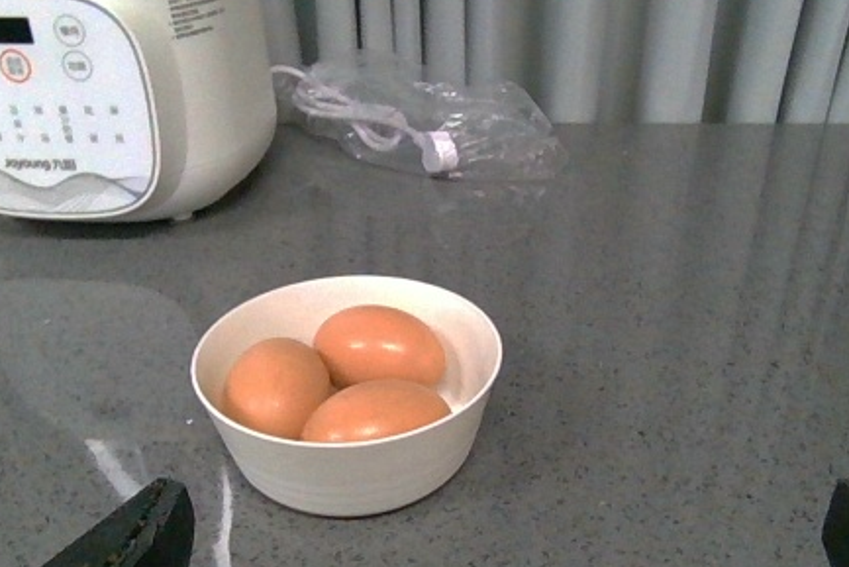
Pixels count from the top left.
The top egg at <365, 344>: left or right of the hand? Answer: left
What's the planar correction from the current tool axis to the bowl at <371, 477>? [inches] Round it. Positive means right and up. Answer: [-1, -4]
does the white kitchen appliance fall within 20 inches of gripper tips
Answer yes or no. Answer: Yes
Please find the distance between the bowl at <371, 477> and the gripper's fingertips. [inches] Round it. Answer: 7
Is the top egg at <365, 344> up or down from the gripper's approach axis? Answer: down
